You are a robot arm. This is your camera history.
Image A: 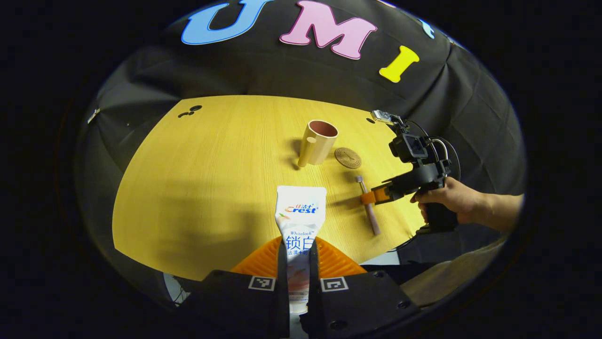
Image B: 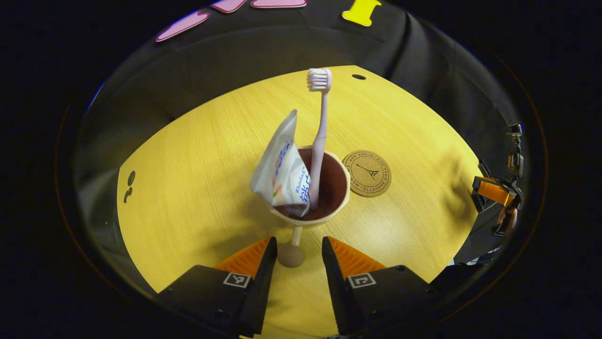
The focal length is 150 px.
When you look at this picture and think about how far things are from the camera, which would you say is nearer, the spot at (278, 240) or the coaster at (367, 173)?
The spot at (278, 240).
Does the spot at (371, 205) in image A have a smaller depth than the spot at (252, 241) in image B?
Nope.
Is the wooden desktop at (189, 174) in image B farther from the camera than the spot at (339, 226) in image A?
Nope.
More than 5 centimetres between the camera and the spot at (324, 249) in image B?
Yep.
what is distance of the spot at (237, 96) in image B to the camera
33.3 centimetres.
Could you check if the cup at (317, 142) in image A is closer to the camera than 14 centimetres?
Nope.
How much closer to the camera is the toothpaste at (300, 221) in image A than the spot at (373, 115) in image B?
16.9 centimetres.
